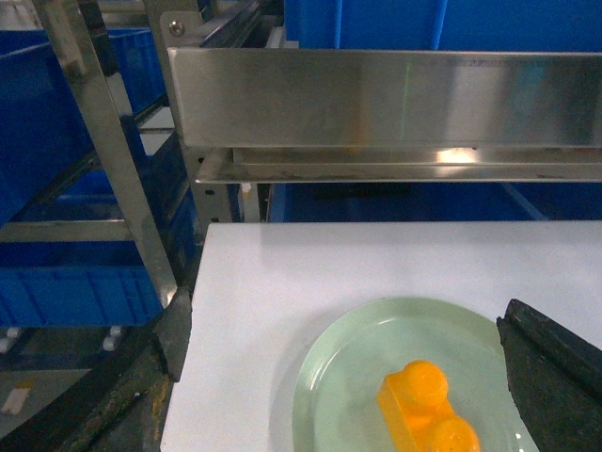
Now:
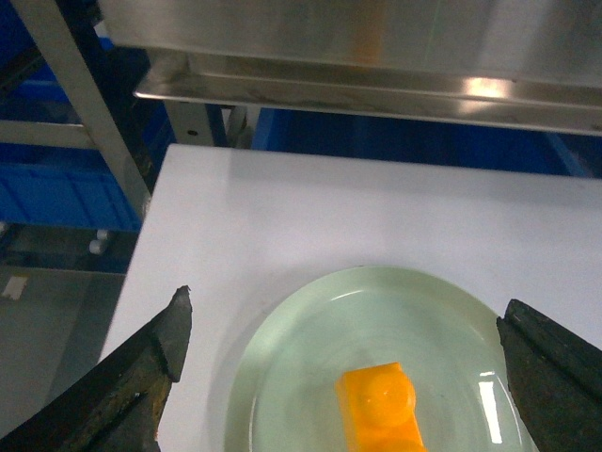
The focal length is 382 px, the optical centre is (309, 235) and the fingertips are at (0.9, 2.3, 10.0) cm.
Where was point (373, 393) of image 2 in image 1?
[413, 378]
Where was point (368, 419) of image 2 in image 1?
[411, 403]
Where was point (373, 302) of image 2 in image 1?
[398, 329]
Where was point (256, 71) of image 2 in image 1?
[283, 158]
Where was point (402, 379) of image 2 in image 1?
[434, 366]
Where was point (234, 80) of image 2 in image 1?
[268, 166]
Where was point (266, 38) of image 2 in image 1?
[288, 131]
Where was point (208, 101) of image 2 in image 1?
[251, 181]
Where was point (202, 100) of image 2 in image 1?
[246, 181]
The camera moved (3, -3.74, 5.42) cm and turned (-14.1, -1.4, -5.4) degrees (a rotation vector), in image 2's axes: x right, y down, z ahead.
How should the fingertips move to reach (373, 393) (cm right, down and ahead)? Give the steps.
Match in image 1: (413, 378)
Lens distortion: small
With the camera's turn undone = (413, 378) rotated by (14.1, 1.4, 5.4) degrees = (408, 288)
Disparity in y = 288 − 393 = -105 px
Pixels from centre = 288 − 235 = 53 px
Depth = (focal length × move down − pixels from centre × move ahead) / disparity = (382 × (-3.74) − 53 × 5.42) / (-105) = (-1428.68 − 287.26) / (-105) = -1715.94 / (-105) = 16.3 cm
Right of the camera = (x − centre x) × depth / focal length = (373 − 309) × 16.3 / 382 = 2.7 cm
Down from the camera = (y − centre y) × depth / focal length = (393 − 235) × 16.3 / 382 = 6.7 cm
From the fingertips = (right, down, depth) − fingertips = (2.7, 6.7, 16.3) − (0.9, 2.3, 10.0) = (1.8, 4.4, 6.3) cm
Would closing now pinch that exact spot? no
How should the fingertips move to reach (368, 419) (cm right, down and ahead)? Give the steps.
Match in image 1: (411, 403)
Lens distortion: small
With the camera's turn undone = (411, 403) rotated by (14.1, 1.4, 5.4) degrees = (402, 309)
Disparity in y = 309 − 419 = -110 px
Pixels from centre = 309 − 235 = 74 px
Depth = (focal length × move down − pixels from centre × move ahead) / disparity = (382 × (-3.74) − 74 × 5.42) / (-110) = (-1428.68 − 401.08) / (-110) = -1829.76 / (-110) = 16.6 cm
Right of the camera = (x − centre x) × depth / focal length = (368 − 309) × 16.6 / 382 = 2.6 cm
Down from the camera = (y − centre y) × depth / focal length = (419 − 235) × 16.6 / 382 = 8.0 cm
From the fingertips = (right, down, depth) − fingertips = (2.6, 8.0, 16.6) − (0.9, 2.3, 10.0) = (1.7, 5.7, 6.6) cm
Would closing now pinch that exact spot? no
